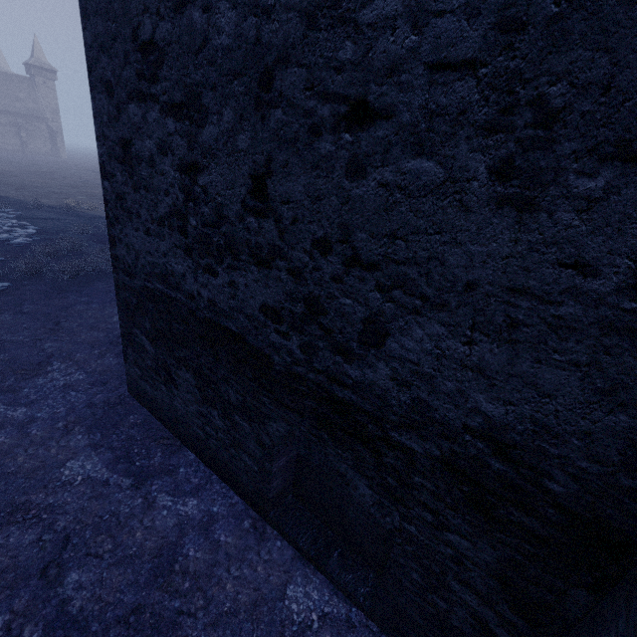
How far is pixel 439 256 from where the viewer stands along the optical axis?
1832mm

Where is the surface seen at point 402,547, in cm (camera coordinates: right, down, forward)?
(70, 191, 266)

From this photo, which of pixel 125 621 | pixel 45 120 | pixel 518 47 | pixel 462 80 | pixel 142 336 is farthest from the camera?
pixel 45 120

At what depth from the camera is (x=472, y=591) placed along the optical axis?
92.5 inches

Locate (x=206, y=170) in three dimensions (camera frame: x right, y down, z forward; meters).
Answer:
(-1.01, -1.33, 2.87)

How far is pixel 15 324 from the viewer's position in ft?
23.6

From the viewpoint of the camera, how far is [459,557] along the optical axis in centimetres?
234

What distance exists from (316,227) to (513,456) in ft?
6.32

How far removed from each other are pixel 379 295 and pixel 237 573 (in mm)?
3413

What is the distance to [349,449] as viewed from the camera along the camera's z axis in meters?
2.71

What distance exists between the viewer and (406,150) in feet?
5.84

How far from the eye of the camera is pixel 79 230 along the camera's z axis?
48.3 feet

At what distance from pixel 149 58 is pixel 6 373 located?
5.94 meters

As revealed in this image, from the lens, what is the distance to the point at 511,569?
2.11 metres

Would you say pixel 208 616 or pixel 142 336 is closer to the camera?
pixel 208 616

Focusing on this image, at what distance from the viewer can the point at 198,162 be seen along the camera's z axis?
2.91 meters

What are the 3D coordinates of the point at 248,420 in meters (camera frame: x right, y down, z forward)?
(-0.78, 1.14, 3.55)

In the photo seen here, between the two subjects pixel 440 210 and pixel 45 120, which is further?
pixel 45 120

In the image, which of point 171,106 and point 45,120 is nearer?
point 171,106

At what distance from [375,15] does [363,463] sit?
298 centimetres

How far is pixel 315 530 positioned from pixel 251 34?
15.7 ft

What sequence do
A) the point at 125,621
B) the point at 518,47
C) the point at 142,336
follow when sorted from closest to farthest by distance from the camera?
the point at 518,47 → the point at 125,621 → the point at 142,336

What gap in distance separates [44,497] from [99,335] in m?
4.17
